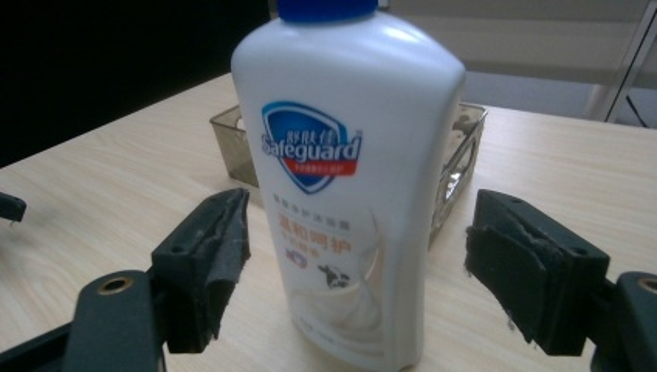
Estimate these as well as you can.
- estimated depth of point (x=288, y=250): 0.185 meters
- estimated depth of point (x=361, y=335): 0.192 meters
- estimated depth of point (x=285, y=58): 0.116 meters
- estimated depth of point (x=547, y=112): 1.881 meters
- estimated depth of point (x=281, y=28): 0.118 meters
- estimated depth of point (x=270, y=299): 0.271 meters
